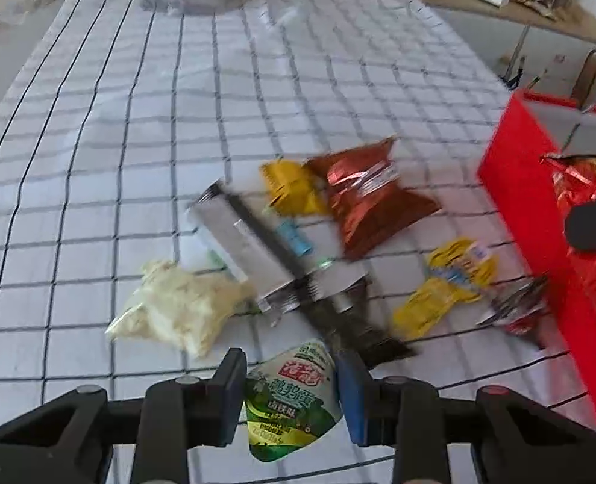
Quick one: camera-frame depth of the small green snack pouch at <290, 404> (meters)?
0.128 m
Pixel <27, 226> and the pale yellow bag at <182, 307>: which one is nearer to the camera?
The pale yellow bag at <182, 307>
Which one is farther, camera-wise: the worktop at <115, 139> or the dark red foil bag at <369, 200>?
The worktop
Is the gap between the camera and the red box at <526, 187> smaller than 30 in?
Yes
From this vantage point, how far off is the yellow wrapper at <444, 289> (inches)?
12.7 in
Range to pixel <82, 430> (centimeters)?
7.3 cm
